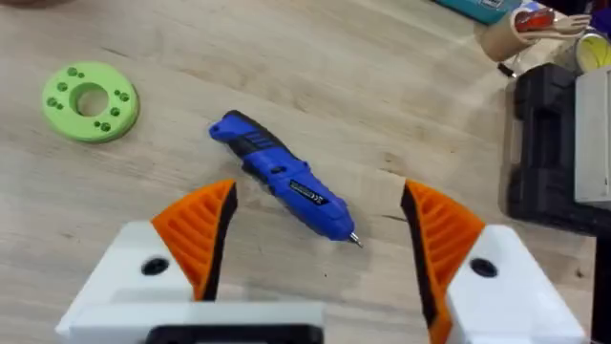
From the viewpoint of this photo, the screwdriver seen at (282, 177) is 0.385 m away.
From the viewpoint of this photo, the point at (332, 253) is 0.432 m away.
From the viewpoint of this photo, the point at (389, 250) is 0.451 m away.
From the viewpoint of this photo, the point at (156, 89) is 0.406 m away.
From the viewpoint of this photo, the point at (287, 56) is 0.452 m away.
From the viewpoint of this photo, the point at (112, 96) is 0.375 m away.
